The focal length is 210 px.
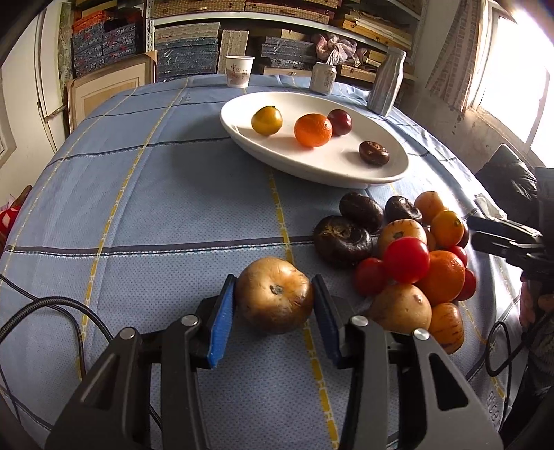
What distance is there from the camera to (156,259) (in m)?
0.139

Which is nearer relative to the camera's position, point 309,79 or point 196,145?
point 196,145

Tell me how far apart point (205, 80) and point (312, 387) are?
0.643 metres

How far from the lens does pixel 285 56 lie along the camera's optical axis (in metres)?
1.027

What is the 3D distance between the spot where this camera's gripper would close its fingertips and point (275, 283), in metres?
0.030

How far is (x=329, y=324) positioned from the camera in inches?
3.09

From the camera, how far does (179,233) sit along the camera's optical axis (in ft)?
0.513

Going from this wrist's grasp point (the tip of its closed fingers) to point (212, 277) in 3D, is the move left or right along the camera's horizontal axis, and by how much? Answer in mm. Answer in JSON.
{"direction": "left", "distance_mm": 41}

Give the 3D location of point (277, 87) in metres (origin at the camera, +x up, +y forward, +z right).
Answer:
(0.374, 0.478, 0.011)

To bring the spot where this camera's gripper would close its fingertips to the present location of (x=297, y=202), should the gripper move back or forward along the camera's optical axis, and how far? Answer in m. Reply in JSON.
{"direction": "forward", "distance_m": 0.065}

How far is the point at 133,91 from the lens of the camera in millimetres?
408

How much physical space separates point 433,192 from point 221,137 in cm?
27.1

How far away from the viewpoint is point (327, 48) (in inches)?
38.57

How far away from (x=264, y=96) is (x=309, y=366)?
0.356 m

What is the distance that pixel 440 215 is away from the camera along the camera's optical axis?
0.160 meters

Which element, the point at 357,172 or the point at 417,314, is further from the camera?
the point at 357,172

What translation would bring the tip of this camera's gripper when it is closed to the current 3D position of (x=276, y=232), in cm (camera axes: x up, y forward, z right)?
(3.1, 3.9, 0.3)

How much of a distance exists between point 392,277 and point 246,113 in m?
0.276

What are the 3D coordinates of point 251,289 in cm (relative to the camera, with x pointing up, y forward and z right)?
(-2.9, 9.9, -1.1)

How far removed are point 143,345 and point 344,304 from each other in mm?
88

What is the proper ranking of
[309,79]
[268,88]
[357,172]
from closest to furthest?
[357,172]
[268,88]
[309,79]

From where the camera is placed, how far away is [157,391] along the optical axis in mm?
82

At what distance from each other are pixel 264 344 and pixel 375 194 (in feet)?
0.648

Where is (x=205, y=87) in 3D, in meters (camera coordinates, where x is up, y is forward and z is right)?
(0.353, 0.430, -0.172)

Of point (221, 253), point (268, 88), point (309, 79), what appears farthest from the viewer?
point (309, 79)

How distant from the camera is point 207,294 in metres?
0.130
